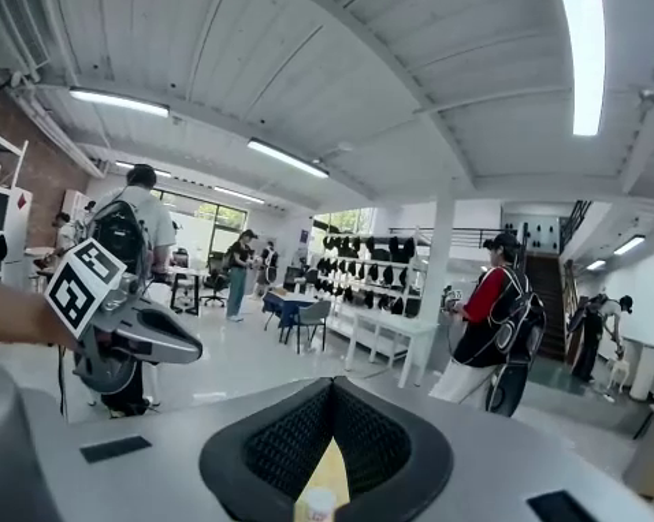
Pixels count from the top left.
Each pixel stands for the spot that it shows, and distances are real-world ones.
the spot at pixel (x=330, y=144)–the spot at pixel (x=275, y=93) distance ... 1.01 metres
d_depth(the spot at pixel (x=181, y=129), the spot at pixel (x=383, y=120)) ... 0.54 metres
the spot at pixel (x=315, y=133) camera distance ... 2.46 metres
